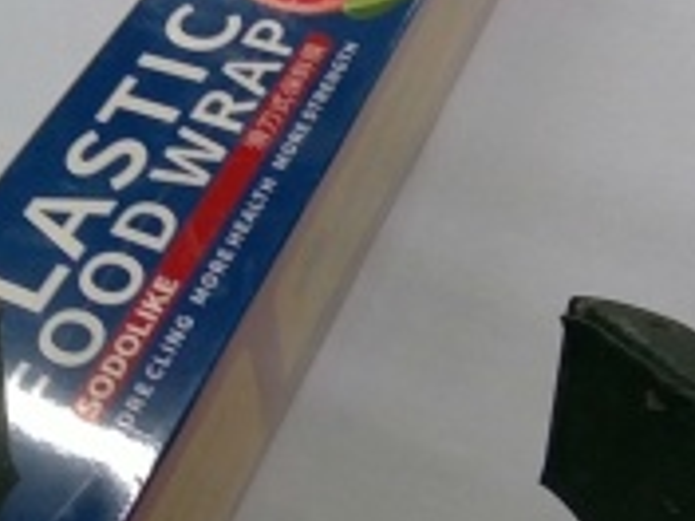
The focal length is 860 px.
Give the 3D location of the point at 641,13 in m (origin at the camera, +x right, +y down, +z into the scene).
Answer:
(0.076, -0.064, 0.242)

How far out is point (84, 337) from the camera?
12.2cm

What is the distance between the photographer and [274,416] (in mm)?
165

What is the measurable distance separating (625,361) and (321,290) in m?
0.083

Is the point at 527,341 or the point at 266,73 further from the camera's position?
the point at 527,341

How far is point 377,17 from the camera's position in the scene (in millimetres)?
161

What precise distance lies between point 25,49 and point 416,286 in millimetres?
133

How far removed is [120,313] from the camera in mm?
124

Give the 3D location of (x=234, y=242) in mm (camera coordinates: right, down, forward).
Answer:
(-18, -3, 132)

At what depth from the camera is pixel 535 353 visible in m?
0.183

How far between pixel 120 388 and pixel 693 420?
73 mm

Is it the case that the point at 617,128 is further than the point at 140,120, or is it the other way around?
the point at 617,128

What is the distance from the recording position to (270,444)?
0.556 feet

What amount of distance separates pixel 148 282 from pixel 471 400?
78 mm

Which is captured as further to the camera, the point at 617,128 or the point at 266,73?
the point at 617,128

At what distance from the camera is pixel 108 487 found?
10.9 centimetres

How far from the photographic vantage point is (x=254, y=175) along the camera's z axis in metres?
0.140
